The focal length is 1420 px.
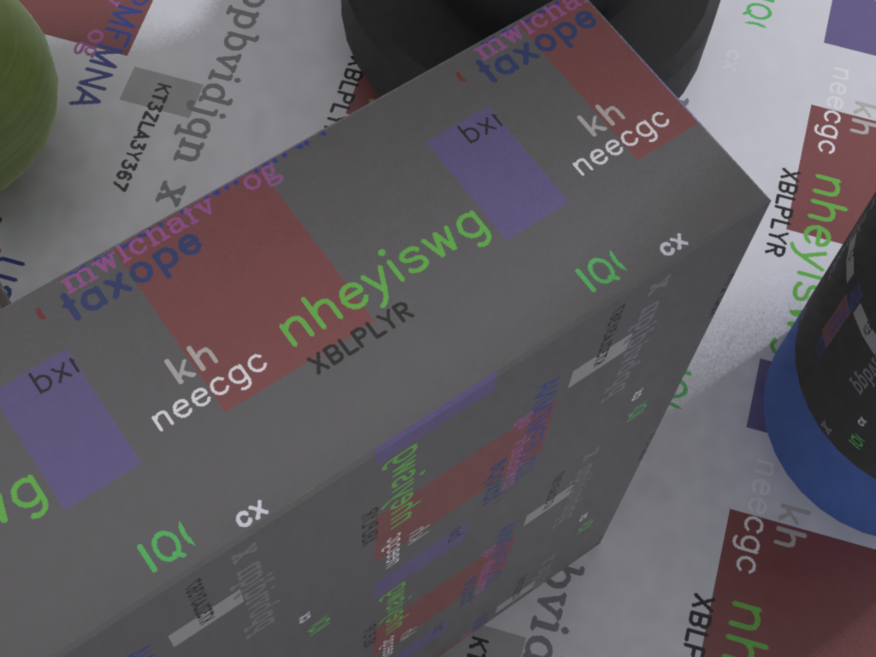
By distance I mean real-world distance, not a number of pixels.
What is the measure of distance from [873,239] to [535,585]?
0.150m

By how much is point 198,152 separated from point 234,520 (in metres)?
0.304

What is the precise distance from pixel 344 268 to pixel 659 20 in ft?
0.947

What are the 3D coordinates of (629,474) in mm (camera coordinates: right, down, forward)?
(53, 40, 392)

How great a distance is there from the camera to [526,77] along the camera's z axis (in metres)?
0.271

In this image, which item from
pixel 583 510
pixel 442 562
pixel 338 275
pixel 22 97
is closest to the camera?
pixel 338 275

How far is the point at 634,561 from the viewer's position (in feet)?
1.496

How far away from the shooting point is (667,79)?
50.0cm

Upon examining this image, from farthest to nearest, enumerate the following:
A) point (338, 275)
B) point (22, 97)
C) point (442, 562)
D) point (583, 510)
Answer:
point (22, 97)
point (583, 510)
point (442, 562)
point (338, 275)

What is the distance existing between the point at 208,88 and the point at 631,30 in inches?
6.14

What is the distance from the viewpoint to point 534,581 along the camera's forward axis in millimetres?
437

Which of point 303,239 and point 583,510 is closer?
point 303,239

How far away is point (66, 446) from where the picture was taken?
235mm

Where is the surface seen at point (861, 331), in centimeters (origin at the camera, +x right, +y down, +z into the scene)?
(11.6, 0.1, 39.0)

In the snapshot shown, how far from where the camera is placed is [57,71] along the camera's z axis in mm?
527

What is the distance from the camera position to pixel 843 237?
1.676 ft

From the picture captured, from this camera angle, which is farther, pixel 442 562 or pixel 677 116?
pixel 442 562

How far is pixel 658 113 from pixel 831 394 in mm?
179

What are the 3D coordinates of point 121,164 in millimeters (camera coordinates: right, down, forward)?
(-113, -59, 511)

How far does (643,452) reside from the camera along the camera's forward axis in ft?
1.249

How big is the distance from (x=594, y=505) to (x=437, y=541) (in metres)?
0.093

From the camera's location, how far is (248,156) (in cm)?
51.5
